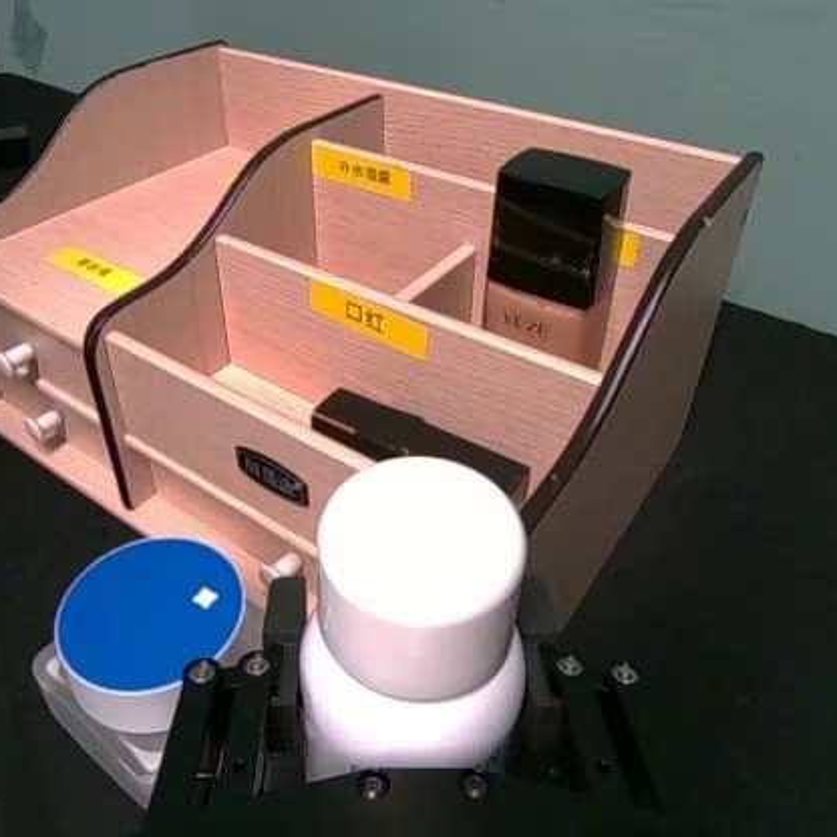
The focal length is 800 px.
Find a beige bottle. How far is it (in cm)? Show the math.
Position in the image: (552, 264)
Edges: (491, 246), (614, 265)
Apparent size = sqrt((614 - 491)**2 + (265 - 246)**2) = 124 px
Real size ~ 4.1 cm
Depth = focal length * real size / apparent size = 800 * 4.1 / 124 = 26.5 cm
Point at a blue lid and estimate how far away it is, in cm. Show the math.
Position in the image: (155, 606)
Edges: (57, 615), (242, 615)
Apparent size = 242 - 57 = 185 px
Real size ~ 5.3 cm
Depth = focal length * real size / apparent size = 800 * 5.3 / 185 = 22.9 cm
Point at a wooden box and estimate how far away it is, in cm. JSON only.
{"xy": [230, 202], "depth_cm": 30.9}
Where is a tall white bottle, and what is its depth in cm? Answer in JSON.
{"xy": [409, 650], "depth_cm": 11.7}
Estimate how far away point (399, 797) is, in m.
0.10
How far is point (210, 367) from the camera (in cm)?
32.9
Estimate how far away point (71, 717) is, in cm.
22.6
